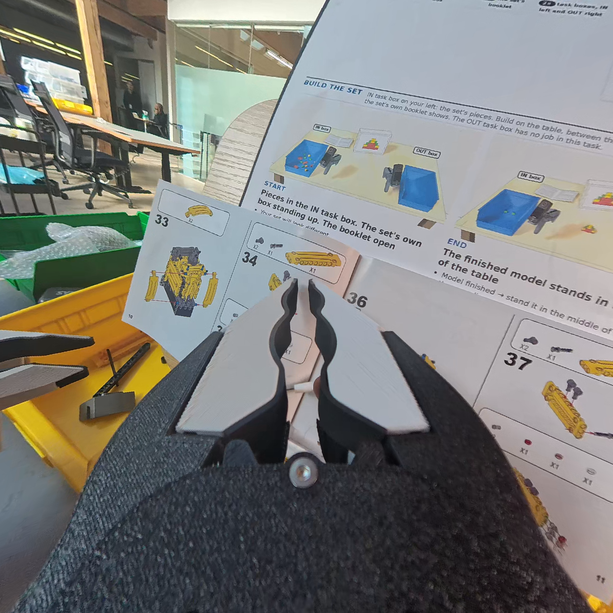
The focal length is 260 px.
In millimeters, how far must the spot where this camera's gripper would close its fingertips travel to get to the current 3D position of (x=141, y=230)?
727

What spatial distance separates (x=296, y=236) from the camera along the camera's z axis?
159 mm

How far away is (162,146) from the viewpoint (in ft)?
8.640

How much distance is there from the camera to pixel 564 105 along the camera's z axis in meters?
0.144

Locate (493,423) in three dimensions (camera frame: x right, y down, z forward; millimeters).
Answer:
(106, 66, 146)

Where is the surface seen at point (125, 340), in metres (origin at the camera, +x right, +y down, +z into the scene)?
(-0.279, 0.053, 0.396)

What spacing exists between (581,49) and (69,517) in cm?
51.2

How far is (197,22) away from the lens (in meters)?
3.950

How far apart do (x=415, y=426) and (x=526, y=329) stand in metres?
0.125

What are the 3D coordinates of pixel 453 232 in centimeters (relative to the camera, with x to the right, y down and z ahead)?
(8.9, -4.5, 15.5)

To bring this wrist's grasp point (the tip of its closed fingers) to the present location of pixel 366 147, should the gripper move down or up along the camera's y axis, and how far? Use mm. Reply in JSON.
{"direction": "up", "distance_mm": 91}

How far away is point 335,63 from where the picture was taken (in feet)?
0.597

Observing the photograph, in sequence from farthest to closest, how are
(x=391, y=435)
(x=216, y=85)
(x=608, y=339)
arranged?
(x=216, y=85), (x=608, y=339), (x=391, y=435)

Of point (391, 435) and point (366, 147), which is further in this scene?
point (366, 147)

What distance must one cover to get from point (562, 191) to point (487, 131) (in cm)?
5.4

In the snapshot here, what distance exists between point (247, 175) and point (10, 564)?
1.189ft

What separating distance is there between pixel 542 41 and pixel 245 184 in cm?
19.9

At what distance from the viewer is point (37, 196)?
2.624 meters

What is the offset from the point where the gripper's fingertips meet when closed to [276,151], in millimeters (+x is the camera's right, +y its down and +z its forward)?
(-22, -99, 35)

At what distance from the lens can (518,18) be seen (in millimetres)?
156

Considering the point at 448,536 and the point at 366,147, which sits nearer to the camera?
the point at 448,536

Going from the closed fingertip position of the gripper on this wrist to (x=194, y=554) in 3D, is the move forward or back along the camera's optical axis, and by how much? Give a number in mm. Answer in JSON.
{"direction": "back", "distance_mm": 111}

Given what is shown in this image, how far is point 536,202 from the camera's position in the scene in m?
0.146

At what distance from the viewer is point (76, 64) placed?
15.681ft

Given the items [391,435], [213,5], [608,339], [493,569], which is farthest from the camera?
[213,5]

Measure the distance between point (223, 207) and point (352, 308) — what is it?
135mm
